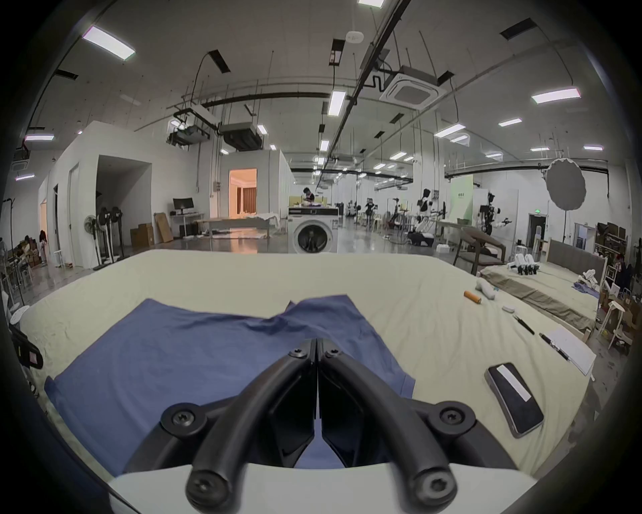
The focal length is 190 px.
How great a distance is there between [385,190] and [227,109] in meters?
7.307

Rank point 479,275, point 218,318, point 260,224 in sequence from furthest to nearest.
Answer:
point 260,224 > point 479,275 > point 218,318

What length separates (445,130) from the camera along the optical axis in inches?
151.51

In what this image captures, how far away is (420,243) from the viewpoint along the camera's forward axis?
4615 mm

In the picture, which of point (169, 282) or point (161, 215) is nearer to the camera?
point (169, 282)

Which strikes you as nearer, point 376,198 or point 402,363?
point 402,363

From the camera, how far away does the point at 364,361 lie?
0.981 feet

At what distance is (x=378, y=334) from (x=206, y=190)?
722.7 cm

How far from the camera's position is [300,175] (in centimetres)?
789.2

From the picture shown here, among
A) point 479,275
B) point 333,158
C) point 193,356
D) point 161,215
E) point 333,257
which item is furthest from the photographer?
point 333,158

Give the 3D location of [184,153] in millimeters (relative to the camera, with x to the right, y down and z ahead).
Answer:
(-4744, -3593, 4819)

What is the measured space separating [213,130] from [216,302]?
7.446 metres

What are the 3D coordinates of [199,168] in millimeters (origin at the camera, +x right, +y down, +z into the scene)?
(-4384, -3180, 5430)

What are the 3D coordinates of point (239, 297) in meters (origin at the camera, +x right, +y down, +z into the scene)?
(-0.247, 0.121, 0.530)

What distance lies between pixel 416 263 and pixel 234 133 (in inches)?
250.18

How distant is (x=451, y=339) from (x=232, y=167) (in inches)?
308.66

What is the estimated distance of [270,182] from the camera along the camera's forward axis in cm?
660.9

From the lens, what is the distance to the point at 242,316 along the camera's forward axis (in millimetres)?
411

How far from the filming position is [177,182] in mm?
4759

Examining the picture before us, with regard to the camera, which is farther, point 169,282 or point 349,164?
point 349,164

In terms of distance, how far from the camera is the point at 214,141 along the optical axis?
5348 mm

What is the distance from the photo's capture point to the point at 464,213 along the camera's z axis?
4.236 metres

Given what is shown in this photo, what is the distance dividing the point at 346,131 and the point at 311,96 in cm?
513.2
